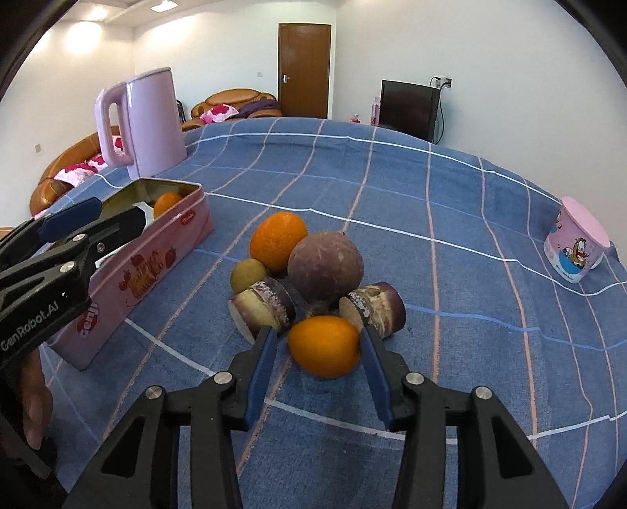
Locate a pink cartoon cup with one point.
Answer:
(579, 245)

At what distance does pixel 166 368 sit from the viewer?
121 millimetres

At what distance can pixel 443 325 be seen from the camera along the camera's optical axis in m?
0.150

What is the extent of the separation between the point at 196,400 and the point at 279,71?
4.416m

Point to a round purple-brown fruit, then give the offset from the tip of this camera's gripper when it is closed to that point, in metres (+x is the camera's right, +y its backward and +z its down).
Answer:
(324,266), offset (0.004, -0.005, -0.038)

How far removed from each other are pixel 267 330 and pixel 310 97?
445.4cm

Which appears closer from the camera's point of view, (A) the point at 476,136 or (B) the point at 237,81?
(A) the point at 476,136

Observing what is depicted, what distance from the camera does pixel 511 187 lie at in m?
0.258

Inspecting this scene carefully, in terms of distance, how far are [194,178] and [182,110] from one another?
411.2 centimetres

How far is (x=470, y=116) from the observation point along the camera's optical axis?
0.965 m

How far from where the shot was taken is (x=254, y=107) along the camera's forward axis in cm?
272.9

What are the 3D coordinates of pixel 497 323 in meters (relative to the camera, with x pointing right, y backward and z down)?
(0.142, -0.147, 0.042)

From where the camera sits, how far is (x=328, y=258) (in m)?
0.135

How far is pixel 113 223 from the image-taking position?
0.090m

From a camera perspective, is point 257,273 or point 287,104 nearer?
point 257,273

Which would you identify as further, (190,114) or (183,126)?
(190,114)

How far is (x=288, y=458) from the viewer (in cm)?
9.3

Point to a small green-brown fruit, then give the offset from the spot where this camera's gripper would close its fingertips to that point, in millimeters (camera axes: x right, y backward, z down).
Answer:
[248,274], offset (-45, -22, -33)

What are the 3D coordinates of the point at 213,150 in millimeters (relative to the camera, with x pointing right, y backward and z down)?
(-198, -393, -229)

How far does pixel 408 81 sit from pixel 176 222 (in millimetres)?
2145
